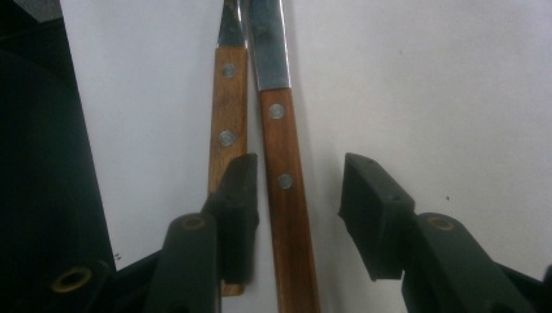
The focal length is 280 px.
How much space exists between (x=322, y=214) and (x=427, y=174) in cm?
4.7

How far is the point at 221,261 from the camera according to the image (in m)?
0.068

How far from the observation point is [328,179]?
119mm

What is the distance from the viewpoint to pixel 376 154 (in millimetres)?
119

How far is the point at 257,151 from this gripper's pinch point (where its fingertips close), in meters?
0.020

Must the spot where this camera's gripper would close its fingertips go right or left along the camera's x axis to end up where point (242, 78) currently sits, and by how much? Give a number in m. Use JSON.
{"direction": "left", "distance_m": 0.022}

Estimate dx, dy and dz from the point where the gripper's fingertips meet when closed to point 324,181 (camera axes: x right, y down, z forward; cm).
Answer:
(1.2, 0.4, 0.7)

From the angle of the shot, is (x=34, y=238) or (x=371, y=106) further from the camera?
(x=34, y=238)

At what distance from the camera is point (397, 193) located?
0.073 m

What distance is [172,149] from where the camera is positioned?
125 millimetres

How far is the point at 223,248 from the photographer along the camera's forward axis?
7.1 centimetres

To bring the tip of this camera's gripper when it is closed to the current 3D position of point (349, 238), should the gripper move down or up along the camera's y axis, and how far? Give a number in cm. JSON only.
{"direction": "down", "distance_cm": 2.7}

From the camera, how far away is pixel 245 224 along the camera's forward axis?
0.070m

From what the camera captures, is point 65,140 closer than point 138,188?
No

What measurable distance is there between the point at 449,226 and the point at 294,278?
0.195 ft

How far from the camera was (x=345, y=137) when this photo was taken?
4.72 inches

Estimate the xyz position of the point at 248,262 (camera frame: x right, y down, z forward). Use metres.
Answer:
(-0.007, 0.028, 0.074)

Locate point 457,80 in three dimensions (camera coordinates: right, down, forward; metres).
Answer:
(0.077, -0.032, 0.119)

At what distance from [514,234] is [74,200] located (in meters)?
0.215

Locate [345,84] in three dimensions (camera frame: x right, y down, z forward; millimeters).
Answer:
(30, -31, 122)

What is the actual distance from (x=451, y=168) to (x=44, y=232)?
20.6 centimetres

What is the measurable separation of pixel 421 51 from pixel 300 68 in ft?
0.171

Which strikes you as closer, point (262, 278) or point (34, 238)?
point (262, 278)

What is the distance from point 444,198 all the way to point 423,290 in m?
0.066

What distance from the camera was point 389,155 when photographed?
0.118 meters
